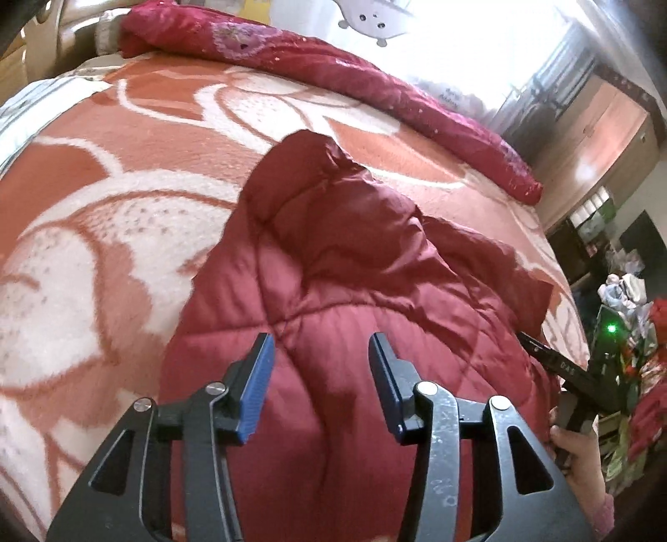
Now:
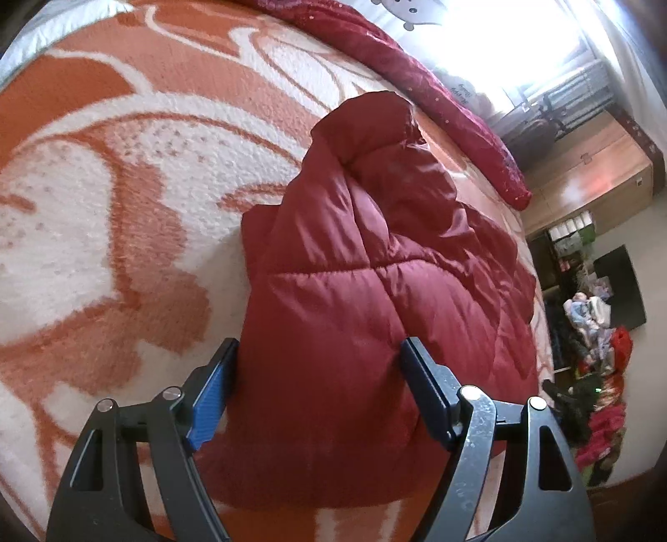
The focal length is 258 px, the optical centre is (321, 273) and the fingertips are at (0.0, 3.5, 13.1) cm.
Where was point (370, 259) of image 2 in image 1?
[268, 316]
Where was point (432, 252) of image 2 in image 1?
[368, 292]
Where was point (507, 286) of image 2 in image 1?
[490, 303]
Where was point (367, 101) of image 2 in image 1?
[281, 149]
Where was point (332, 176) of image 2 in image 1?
[238, 240]
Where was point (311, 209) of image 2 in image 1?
[210, 278]
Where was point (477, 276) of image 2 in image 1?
[432, 305]
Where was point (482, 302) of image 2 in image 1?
[440, 333]
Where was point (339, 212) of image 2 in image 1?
[235, 276]
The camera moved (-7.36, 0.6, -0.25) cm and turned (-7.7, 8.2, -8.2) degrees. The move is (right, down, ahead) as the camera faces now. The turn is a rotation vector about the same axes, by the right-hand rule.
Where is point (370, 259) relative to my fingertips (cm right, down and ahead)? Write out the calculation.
Same point in image 1: (268, 316)
Lens distortion: small
Corrected for the turn = (268, 316) rotated by (7.7, -8.2, 8.2) degrees = (226, 271)
Shift in x = 226 - 370 = -144 px
Pixels from centre = 226 - 321 = -95 px
Depth = (focal length · move right - pixels from centre · move ahead) / shift = (258 · (-7.36) - (-95) · (-0.25)) / (-144) = (-1898.88 - 23.75) / (-144) = -1922.63 / (-144) = 13.4 cm
Right of the camera = (x - centre x) · depth / focal length = (370 - 321) · 13.4 / 258 = 2.5 cm
Down from the camera = (y - centre y) · depth / focal length = (259 - 273) · 13.4 / 258 = -0.7 cm
Offset = (right, down, depth) - fingertips = (2.5, -0.7, 13.4) - (0.0, 3.5, 13.1) = (2.5, -4.2, 0.3) cm
Would the fingertips close on that exact spot? no
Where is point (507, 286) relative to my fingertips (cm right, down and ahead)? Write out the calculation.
Same point in image 1: (490, 303)
Lens distortion: too large to triangulate
Depth by eye ≈ 21.7 cm
Right of the camera ≈ 19.5 cm
Down from the camera ≈ 1.3 cm
Offset = (right, down, depth) - fingertips = (19.5, 1.3, 21.7) - (0.0, 3.5, 13.1) = (19.5, -2.2, 8.6) cm
Would the fingertips close on that exact spot? no
